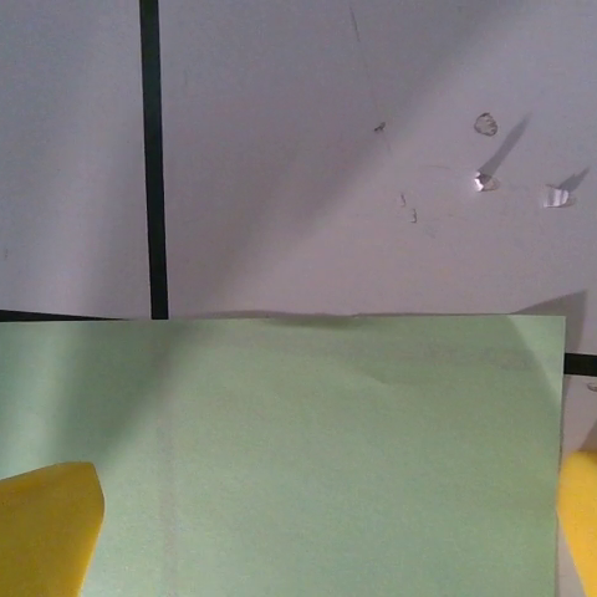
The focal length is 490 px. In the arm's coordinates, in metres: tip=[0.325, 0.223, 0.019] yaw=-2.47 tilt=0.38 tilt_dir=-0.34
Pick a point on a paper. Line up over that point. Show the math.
Paper: pixel (327, 435)
Spot straight below the gripper: (333, 463)
Gap right in the picture: about -0.001 m
Gap up in the picture: about 0.006 m
Picture right, in the arm's axes = (cos(yaw), sin(yaw)) = (cos(-2.47), sin(-2.47)) = (-0.783, -0.622)
Picture up, in the arm's axes = (-sin(yaw), cos(yaw)) = (0.622, -0.783)
Move = gap right * picture right + gap up * picture up = -0.001 * (-0.783, -0.622) + 0.006 * (0.622, -0.783) = (0.005, -0.004) m
Goal = tip + move = (0.325, 0.223) + (0.005, -0.004) = (0.330, 0.219) m
Length of the move = sqrt(0.005^2 + (-0.004)^2) = 0.006 m
Lined up before moving (within 0.02 m)? 0.006 < 0.02, so yes
